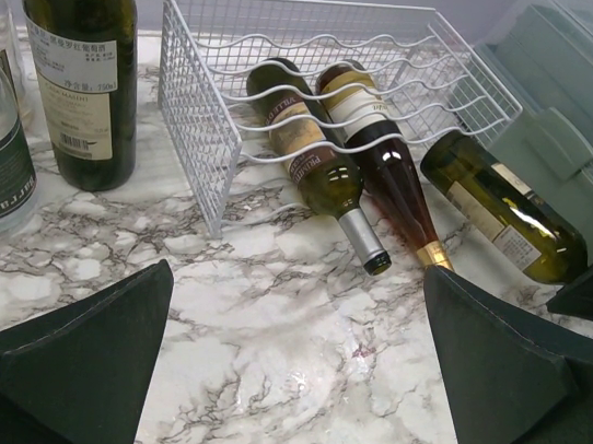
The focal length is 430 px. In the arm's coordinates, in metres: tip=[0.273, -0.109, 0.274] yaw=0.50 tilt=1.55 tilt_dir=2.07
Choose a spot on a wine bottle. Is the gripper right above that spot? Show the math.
Wine bottle: pixel (537, 240)
Where the gripper would land: (208, 435)
Gap right in the picture ≈ 0.308 m
Gap up in the picture ≈ 0.193 m
Picture right, in the arm's axes = (cos(yaw), sin(yaw)) = (cos(0.50), sin(0.50)) = (0.878, 0.479)
Picture up, in the arm's axes = (-sin(yaw), cos(yaw)) = (-0.479, 0.878)
Move = gap right × picture right + gap up × picture up = 0.308 × (0.878, 0.479) + 0.193 × (-0.479, 0.878) = (0.178, 0.317) m
Goal = tip + move = (0.273, -0.109) + (0.178, 0.317) = (0.451, 0.208) m
Length of the move = √(0.178² + 0.317²) = 0.364 m
Lined up (within 0.02 m)? 0.364 ≥ 0.02, so no
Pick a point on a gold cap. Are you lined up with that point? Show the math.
Gold cap: pixel (433, 254)
Where the gripper would land: (208, 435)
Gap right in the picture ≈ 0.216 m
Gap up in the picture ≈ 0.195 m
Picture right, in the arm's axes = (cos(yaw), sin(yaw)) = (cos(0.50), sin(0.50)) = (0.878, 0.479)
Picture up, in the arm's axes = (-sin(yaw), cos(yaw)) = (-0.479, 0.878)
Move = gap right × picture right + gap up × picture up = 0.216 × (0.878, 0.479) + 0.195 × (-0.479, 0.878) = (0.096, 0.275) m
Goal = tip + move = (0.273, -0.109) + (0.096, 0.275) = (0.369, 0.166) m
Length of the move = √(0.096² + 0.275²) = 0.291 m
Lined up (within 0.02 m)? 0.291 ≥ 0.02, so no
